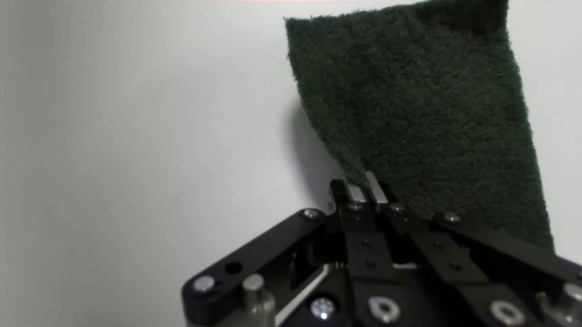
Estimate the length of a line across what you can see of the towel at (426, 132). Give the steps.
Real span ≈ 10.4 cm
Edge pixels: (328, 151), (527, 114)
Apparent span = √((527 - 328)² + (151 - 114)²) = 202 px
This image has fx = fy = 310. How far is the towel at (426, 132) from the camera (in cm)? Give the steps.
Depth = focal length × real span / apparent span = 310 × 10.4 / 202 = 16.0 cm
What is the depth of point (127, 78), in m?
0.19
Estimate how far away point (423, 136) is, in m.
0.17
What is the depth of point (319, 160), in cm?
18.7
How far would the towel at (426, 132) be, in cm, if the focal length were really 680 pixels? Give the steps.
Depth = focal length × real span / apparent span = 680 × 10.4 / 202 = 35.0 cm
